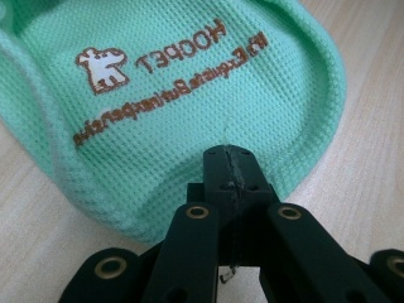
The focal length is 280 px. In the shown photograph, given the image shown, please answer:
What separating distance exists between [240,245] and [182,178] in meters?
0.03

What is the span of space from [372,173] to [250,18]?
0.291 feet

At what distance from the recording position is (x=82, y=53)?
9.9 centimetres

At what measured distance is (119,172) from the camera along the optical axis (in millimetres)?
93

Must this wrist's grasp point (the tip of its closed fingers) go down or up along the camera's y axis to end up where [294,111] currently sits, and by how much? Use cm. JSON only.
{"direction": "up", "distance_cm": 2.3}

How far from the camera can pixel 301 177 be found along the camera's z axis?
3.93 inches

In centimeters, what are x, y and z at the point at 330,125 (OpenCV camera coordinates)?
(4.9, -1.0, 10.4)

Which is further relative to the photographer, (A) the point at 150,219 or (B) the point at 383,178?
(B) the point at 383,178

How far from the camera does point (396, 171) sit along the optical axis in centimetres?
12.9

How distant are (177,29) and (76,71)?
0.04 metres

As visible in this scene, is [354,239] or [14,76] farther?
[354,239]

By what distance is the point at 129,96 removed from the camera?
0.10 metres

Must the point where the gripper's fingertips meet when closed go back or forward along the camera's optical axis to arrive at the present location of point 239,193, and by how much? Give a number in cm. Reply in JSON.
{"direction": "back", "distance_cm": 3.9}

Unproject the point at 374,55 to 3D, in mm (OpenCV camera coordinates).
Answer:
(93, -52, 147)

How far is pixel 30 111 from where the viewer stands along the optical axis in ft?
0.30

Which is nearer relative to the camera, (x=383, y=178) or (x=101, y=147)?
(x=101, y=147)

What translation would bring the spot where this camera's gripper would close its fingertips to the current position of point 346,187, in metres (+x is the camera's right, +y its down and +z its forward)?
(0.055, 0.009, 0.009)

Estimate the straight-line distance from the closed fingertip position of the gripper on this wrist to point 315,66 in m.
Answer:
0.06

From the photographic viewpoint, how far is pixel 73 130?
0.09 meters

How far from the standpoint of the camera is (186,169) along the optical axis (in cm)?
9.6

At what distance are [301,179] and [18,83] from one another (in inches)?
4.17

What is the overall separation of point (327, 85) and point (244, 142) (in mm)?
43

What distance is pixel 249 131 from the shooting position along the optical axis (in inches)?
3.99

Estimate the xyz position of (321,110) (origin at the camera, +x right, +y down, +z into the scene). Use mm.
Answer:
(47, -16, 108)

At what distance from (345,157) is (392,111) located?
0.04 meters
